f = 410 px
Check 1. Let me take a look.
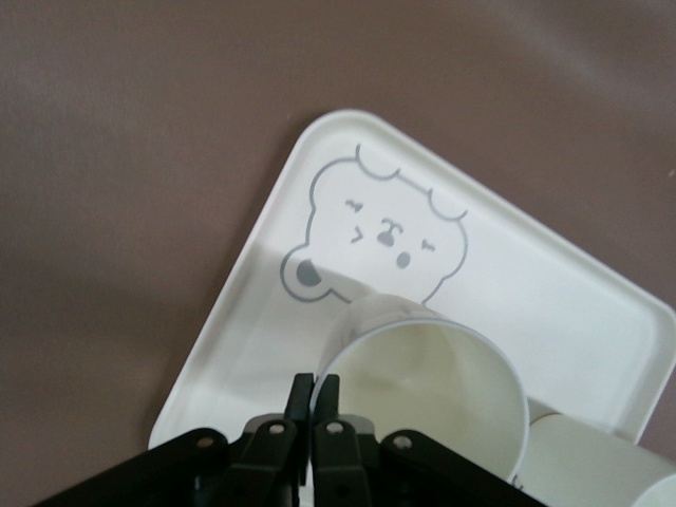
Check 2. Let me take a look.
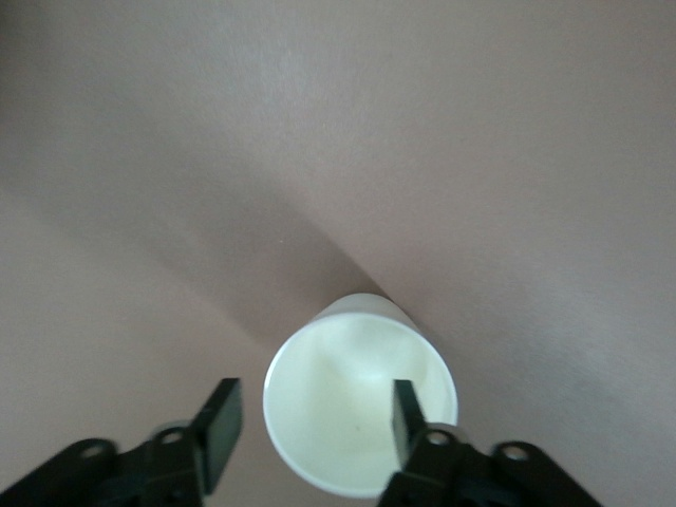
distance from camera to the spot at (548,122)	219 mm
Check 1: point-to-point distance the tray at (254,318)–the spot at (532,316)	177 mm
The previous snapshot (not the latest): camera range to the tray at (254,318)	214 mm
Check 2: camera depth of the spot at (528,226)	228 mm
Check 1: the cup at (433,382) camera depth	199 mm
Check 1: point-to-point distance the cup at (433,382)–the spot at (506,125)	159 mm
